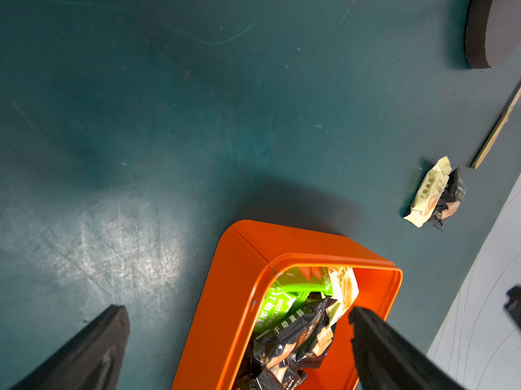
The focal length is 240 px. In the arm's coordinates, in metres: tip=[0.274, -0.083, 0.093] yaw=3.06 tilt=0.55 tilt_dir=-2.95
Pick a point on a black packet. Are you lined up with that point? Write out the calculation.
Black packet: at (450, 199)
Spot straight below the gripper: (179, 233)
Error right in the picture: about 0.384 m
Error up in the picture: about -0.047 m, after correcting for the viewing angle (in raw pixels, the point is above the landing spot)
Picture right, in the arm's axes = (cos(yaw), sin(yaw)) = (cos(3.06), sin(3.06)) = (-0.997, 0.082)
Picture up, in the arm's axes = (-sin(yaw), cos(yaw)) = (-0.082, -0.997)
Move = error right * picture right + error up * picture up = 0.384 * (-0.997, 0.082) + (-0.047) * (-0.082, -0.997) = (-0.379, 0.078) m
Target = tip + move = (0.274, -0.083) + (-0.379, 0.078) = (-0.105, -0.005) m
Length of the move = sqrt((-0.379)^2 + 0.078^2) = 0.387 m
Lined up (within 0.02 m)? 0.387 >= 0.02, so no
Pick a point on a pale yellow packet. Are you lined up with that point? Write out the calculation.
Pale yellow packet: at (434, 183)
Spot straight below the gripper: (179, 233)
Error right in the picture: about 0.327 m
Error up in the picture: about -0.015 m, after correcting for the viewing angle (in raw pixels, the point is above the landing spot)
Picture right, in the arm's axes = (cos(yaw), sin(yaw)) = (cos(3.06), sin(3.06)) = (-0.997, 0.082)
Picture up, in the arm's axes = (-sin(yaw), cos(yaw)) = (-0.082, -0.997)
Move = error right * picture right + error up * picture up = 0.327 * (-0.997, 0.082) + (-0.015) * (-0.082, -0.997) = (-0.325, 0.042) m
Target = tip + move = (0.274, -0.083) + (-0.325, 0.042) = (-0.051, -0.041) m
Length of the move = sqrt((-0.325)^2 + 0.042^2) = 0.328 m
Lined up (within 0.02 m)? 0.328 >= 0.02, so no
